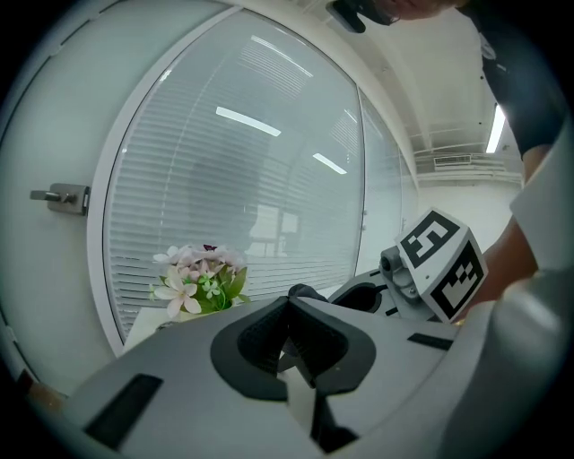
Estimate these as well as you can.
> distance from camera to the spot at (282, 244) (cm)? Reply in plain English.
Looks like 47.7 cm.
> What depth would a depth sensor at the camera report for the spot at (171, 266) (cm)? Reply in plain English.
Roughly 17.5 cm from the viewpoint.
> Is distance camera to the spot at (227, 162) smaller than 70 cm?
yes
> Please estimate how far the spot at (282, 244) lies from the spot at (227, 162). Give it in cm. Reply in plain English.
Around 31.9 cm.
> Which is closest to the camera between the spot at (306, 151) and the spot at (254, 108)? Reply in plain English.
The spot at (254, 108) sits closer.
> camera distance: the spot at (200, 283) less than the spot at (318, 180)?
yes
